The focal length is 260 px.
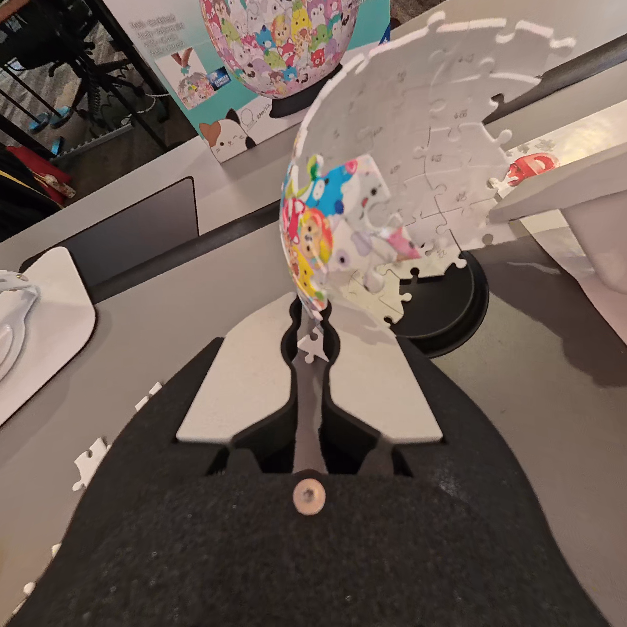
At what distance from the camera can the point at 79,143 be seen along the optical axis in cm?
206.0

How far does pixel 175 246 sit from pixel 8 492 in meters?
0.241

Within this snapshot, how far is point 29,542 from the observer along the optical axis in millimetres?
189

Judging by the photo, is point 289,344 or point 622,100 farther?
point 622,100

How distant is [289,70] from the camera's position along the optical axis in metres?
0.229

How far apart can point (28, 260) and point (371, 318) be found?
1.462 feet

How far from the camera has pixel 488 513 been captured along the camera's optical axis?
50 mm

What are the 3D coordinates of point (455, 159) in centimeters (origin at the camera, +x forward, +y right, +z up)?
(13.7, 7.4, 8.0)

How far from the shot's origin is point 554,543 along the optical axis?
0.047 m

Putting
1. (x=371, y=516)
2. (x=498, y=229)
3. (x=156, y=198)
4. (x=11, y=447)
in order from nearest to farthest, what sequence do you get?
(x=371, y=516) < (x=498, y=229) < (x=11, y=447) < (x=156, y=198)

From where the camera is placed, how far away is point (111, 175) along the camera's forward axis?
68.30 inches

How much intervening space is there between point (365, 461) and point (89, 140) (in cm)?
282.6

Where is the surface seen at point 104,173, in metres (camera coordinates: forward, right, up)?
(1.768, -1.402, 0.941)

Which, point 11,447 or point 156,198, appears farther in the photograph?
point 156,198

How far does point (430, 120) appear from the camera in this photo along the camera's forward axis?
0.122 metres

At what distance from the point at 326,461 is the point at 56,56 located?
2857 mm

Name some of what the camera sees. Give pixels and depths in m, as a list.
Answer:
- black round stand [451, 305]: 0.152 m
- half-built puzzle ball [400, 163]: 0.139 m
- grey table [210, 305]: 0.219 m

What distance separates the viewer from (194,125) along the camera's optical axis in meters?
0.245
